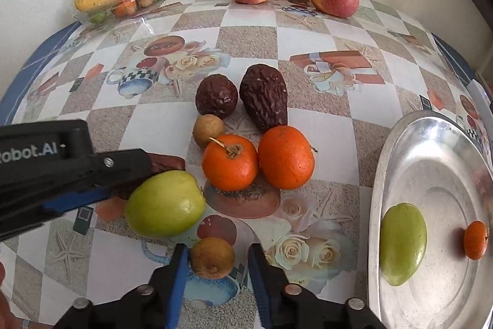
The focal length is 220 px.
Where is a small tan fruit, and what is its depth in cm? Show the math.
Position in the image: (208, 125)
Endpoints: (193, 138), (220, 118)
Apparent size = √((220 − 193)² + (138 − 118)²) = 34 px
True size ≈ 2.2 cm
Depth = focal length × true size ÷ apparent size = 220 × 2.2 ÷ 34 = 14.2 cm
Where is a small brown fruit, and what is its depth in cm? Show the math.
Position in the image: (212, 256)
Endpoints: (212, 237), (212, 279)
Apparent size = 279 − 237 = 42 px
True size ≈ 2.4 cm
Depth = focal length × true size ÷ apparent size = 220 × 2.4 ÷ 42 = 12.6 cm
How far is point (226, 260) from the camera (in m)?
0.117
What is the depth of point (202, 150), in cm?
15.8
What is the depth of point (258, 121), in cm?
14.5
